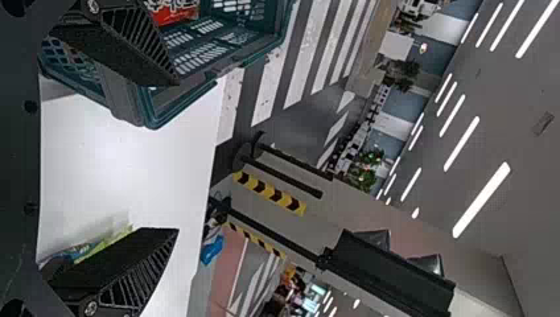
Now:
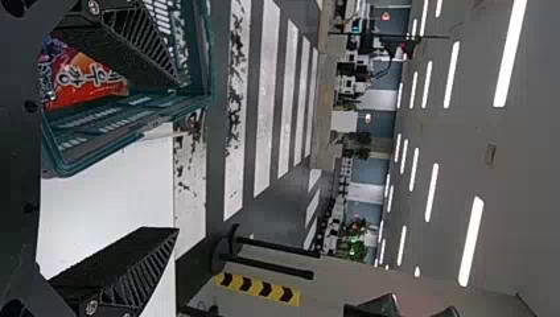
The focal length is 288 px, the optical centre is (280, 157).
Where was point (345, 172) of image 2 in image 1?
[378, 100]
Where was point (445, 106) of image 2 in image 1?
[518, 55]
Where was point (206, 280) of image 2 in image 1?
[226, 175]
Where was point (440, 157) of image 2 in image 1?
[485, 112]
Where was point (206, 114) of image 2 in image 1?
hidden
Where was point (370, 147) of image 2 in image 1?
[414, 80]
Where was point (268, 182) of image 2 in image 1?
[300, 97]
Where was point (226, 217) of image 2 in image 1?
[254, 123]
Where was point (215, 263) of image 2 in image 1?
[236, 162]
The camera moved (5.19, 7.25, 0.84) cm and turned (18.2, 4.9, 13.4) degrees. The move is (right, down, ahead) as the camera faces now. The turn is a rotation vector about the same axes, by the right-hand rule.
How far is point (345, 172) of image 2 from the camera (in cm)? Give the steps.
Match in image 1: (378, 100)
Lens distortion: small
Without the rotation = (378, 100) rotated by (-18.2, -4.9, -13.4) degrees = (345, 174)
Shift in y = 174 - 172 = 2 px, too small to triangulate
Estimated depth ≈ 1514.1 cm
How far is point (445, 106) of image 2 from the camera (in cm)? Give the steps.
Match in image 1: (518, 55)
Lens distortion: small
Without the rotation = (518, 55) rotated by (-18.2, -4.9, -13.4) degrees = (447, 111)
Shift in y = 111 - 106 = 5 px, too small to triangulate
Estimated depth ≈ 579.5 cm
